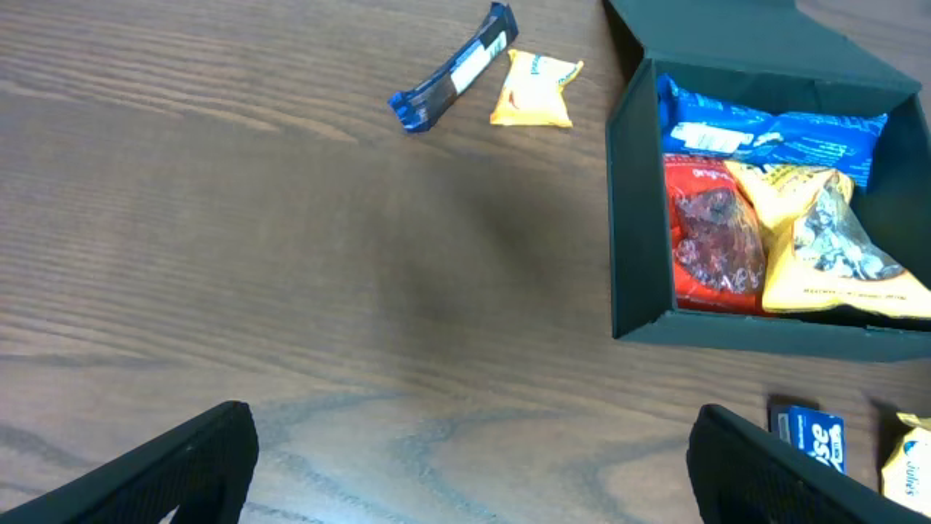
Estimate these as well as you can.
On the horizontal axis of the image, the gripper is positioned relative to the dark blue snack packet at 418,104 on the right.
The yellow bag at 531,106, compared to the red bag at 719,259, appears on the left side in the image.
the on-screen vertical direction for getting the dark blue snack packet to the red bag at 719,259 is down
